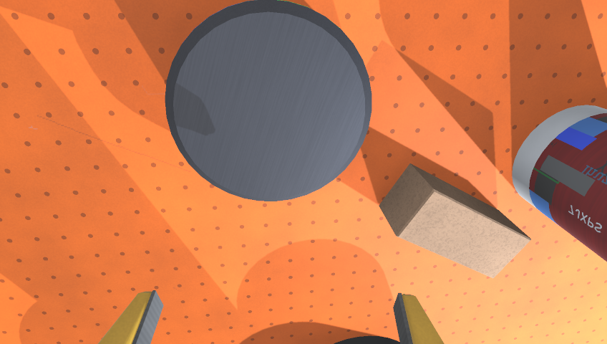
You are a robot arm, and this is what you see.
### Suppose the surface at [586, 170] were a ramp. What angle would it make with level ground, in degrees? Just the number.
90

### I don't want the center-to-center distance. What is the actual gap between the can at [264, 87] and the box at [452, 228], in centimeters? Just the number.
4.5

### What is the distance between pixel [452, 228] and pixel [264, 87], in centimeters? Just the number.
12.2

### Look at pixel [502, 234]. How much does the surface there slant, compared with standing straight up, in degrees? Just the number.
90

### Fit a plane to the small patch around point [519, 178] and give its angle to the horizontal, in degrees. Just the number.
90

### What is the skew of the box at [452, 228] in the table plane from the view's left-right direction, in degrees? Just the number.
30

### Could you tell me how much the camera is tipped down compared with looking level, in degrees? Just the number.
63

